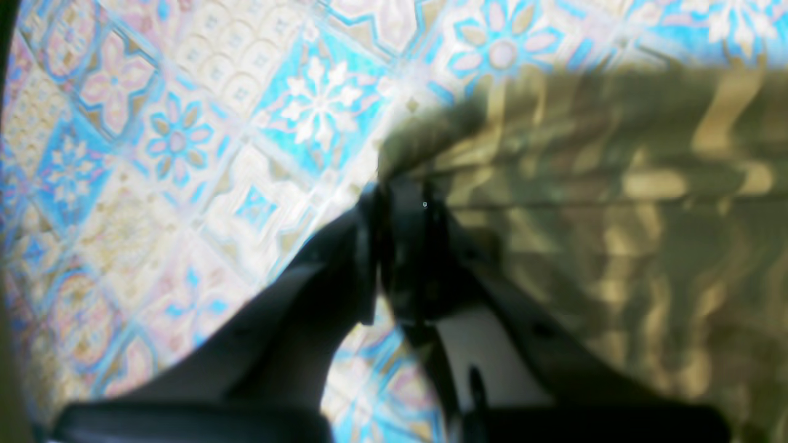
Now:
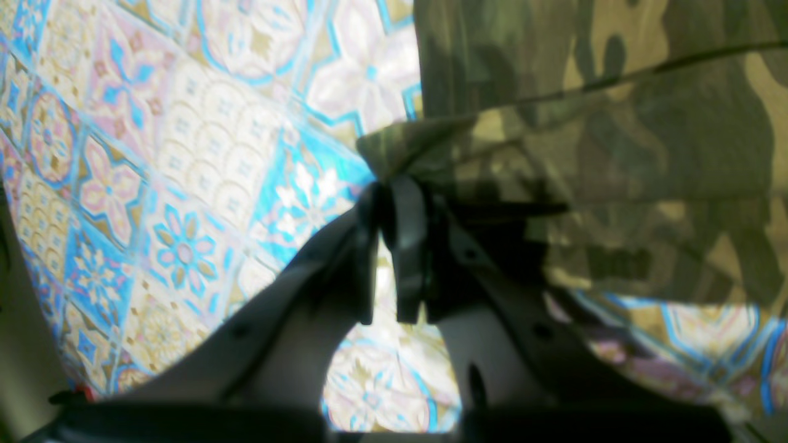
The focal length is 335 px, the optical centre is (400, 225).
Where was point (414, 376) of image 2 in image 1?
out of view
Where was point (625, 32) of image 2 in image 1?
out of view
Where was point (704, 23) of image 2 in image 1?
out of view
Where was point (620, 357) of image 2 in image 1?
out of view
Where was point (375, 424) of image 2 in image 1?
out of view
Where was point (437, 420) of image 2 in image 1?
out of view
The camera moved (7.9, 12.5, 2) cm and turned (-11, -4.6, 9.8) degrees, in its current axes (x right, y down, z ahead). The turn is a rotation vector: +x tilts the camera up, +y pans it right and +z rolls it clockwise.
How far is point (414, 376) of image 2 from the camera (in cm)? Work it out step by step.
In image 1: out of view, so can't triangulate
Depth ≈ 20.1 cm
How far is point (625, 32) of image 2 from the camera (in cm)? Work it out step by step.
In image 1: out of view, so can't triangulate
Depth ≈ 12.7 cm
